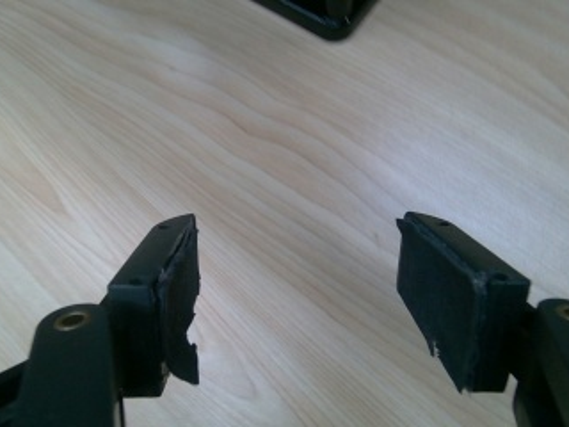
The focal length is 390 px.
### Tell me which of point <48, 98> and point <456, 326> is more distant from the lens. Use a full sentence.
Out of point <48, 98> and point <456, 326>, the one further from the camera is point <48, 98>.

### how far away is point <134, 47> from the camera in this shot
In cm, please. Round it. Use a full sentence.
By my estimate, point <134, 47> is 25 cm from the camera.

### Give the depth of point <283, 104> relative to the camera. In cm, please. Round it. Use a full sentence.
Point <283, 104> sits 23 cm from the camera.

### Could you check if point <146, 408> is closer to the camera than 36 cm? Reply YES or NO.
YES

